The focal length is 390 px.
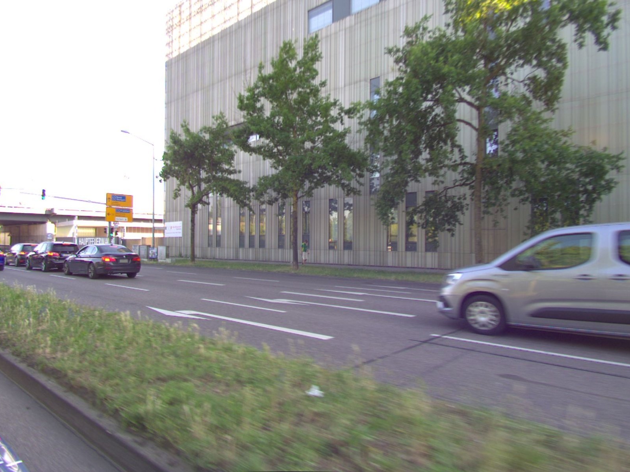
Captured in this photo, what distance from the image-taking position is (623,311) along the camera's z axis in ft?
18.0

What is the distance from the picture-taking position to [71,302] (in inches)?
361

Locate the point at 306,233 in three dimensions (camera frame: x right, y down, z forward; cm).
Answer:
(-67, -21, 3086)

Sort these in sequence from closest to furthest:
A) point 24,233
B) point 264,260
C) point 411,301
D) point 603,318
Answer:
point 603,318, point 411,301, point 264,260, point 24,233

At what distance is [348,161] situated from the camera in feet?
65.1

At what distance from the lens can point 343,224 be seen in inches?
1115

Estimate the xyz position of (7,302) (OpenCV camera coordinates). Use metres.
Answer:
(-6.30, 1.33, 7.71)

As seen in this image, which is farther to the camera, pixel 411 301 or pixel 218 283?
pixel 218 283

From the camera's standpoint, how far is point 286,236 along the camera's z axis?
103 ft

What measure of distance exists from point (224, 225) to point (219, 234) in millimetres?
1198

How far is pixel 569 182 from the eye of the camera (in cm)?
1616

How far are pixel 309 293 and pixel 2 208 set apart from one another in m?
70.4

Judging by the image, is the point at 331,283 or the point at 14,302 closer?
the point at 14,302

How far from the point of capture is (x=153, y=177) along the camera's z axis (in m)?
31.8

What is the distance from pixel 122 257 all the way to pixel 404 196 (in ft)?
40.5

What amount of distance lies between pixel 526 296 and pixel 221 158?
22.4m

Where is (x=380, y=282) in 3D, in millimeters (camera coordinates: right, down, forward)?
(2814, 1949, 17020)

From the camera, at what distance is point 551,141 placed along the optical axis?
13372 millimetres

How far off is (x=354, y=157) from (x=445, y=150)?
16.2ft

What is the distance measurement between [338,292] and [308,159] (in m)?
7.84

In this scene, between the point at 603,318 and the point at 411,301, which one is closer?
the point at 603,318

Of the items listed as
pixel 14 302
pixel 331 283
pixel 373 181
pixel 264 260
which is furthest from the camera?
pixel 264 260

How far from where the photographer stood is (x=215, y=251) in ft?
122
